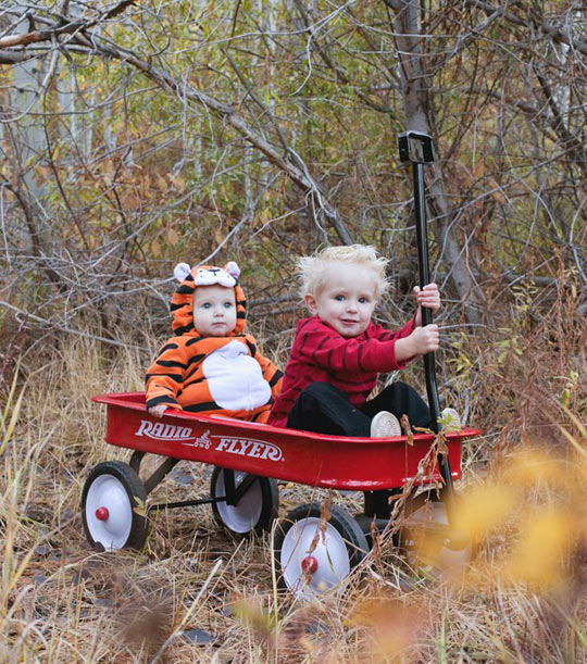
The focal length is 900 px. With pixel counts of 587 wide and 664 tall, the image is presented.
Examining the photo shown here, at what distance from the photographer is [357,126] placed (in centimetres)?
601

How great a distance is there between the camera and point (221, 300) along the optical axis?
3707 mm

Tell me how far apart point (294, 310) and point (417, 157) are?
9.68 feet

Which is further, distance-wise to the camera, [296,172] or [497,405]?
[296,172]

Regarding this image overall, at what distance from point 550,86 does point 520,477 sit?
4.48m

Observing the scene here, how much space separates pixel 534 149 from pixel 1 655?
17.2 ft

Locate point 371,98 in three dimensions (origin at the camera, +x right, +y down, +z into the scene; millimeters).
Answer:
(522, -1570, 6078)

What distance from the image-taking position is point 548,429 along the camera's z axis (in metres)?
1.77

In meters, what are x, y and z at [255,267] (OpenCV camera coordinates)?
(-0.25, -0.42, 5.95)

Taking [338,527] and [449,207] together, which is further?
[449,207]

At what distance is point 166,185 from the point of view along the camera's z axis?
5719 millimetres

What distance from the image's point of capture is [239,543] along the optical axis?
3.73 meters

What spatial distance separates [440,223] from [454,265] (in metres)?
0.37

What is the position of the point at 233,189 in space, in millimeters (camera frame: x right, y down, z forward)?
(-416, -981, 6234)

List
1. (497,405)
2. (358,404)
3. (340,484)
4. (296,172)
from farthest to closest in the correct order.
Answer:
(296,172) → (497,405) → (358,404) → (340,484)

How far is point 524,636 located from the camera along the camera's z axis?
7.23 ft

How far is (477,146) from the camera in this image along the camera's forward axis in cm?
598

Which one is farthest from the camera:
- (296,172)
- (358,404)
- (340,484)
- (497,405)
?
(296,172)

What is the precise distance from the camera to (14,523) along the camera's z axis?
7.78 ft

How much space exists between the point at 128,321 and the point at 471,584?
371 cm

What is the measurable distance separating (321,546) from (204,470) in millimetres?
2042

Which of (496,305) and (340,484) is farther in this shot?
(496,305)

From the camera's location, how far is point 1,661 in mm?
2078
